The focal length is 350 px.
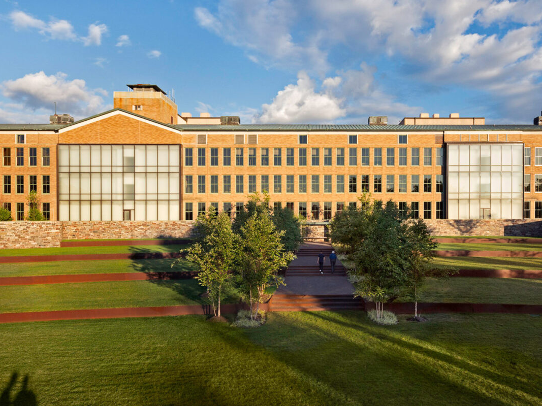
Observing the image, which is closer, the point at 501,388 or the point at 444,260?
the point at 501,388

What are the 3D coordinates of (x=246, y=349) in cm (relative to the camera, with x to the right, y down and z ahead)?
(-103, 665, 1602)

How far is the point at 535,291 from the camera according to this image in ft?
70.4

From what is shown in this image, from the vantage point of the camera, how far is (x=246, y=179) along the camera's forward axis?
5589 centimetres

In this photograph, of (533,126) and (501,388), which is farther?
(533,126)

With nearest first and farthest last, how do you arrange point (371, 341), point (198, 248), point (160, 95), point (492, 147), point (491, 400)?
point (491, 400)
point (371, 341)
point (198, 248)
point (492, 147)
point (160, 95)

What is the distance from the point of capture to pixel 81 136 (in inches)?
2225

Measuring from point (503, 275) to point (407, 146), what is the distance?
31.4 m

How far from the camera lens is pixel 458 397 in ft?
35.9

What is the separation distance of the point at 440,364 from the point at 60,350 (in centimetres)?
1641

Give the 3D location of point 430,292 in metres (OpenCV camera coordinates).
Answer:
(10.99, 6.13, 22.62)

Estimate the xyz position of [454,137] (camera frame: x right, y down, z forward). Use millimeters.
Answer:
(29149, -10460, 51771)

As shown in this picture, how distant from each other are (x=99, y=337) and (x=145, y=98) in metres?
57.1

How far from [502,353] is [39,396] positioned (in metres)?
17.8

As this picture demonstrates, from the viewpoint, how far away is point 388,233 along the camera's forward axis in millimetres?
19516

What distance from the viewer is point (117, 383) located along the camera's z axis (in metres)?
13.6

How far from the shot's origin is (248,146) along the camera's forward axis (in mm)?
55741

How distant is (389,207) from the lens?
1196 inches

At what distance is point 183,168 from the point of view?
5670 centimetres

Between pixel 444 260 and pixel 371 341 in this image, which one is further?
pixel 444 260

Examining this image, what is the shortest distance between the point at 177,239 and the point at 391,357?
124 feet

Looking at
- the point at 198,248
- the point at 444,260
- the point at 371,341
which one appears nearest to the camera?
the point at 371,341

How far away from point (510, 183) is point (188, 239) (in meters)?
49.3
